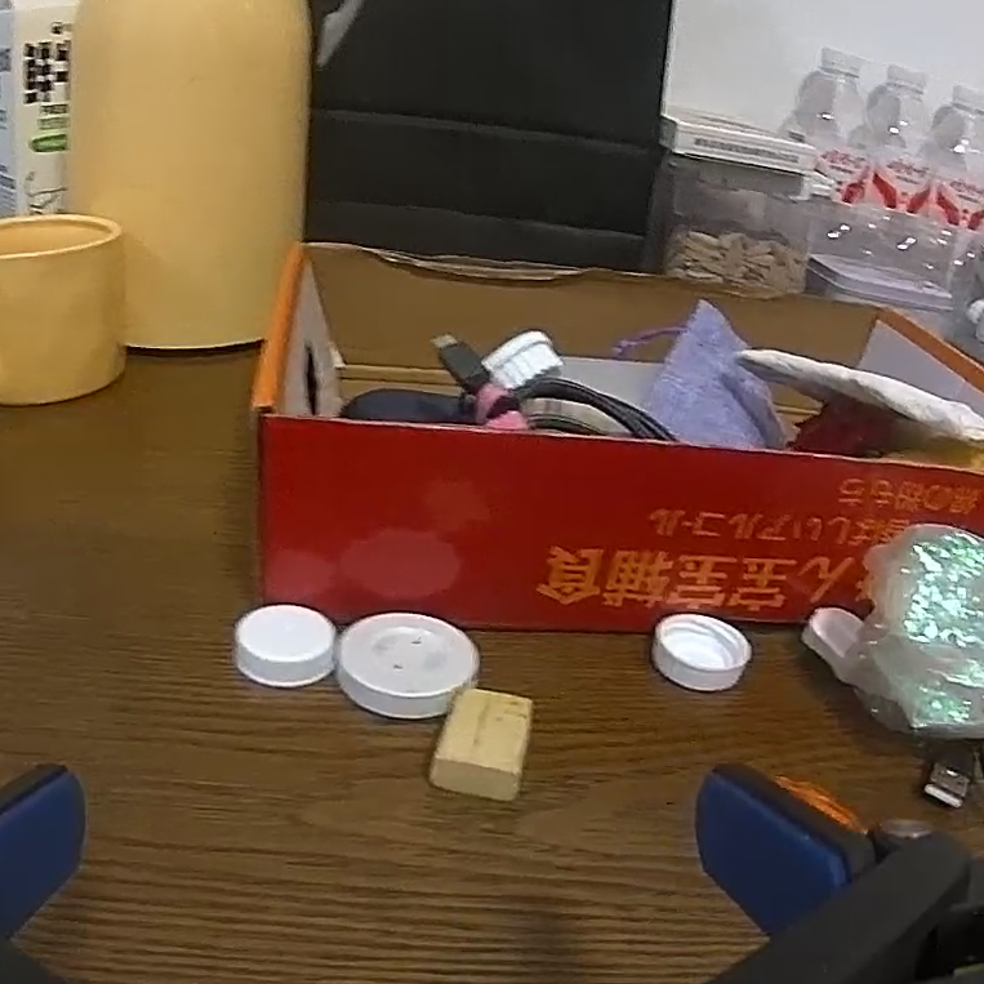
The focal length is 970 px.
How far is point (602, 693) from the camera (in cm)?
28.3
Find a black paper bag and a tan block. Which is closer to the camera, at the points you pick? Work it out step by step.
Black paper bag: pixel (490, 62), depth ≈ 58.0 cm
Tan block: pixel (484, 742), depth ≈ 24.4 cm
Compare the depths: 24.4 < 58.0
Answer: tan block
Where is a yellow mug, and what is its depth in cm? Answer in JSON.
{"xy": [26, 314], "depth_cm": 42.1}
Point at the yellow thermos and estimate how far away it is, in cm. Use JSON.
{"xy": [194, 101], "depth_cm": 45.6}
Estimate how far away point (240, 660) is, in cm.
27.9
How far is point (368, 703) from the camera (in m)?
0.267
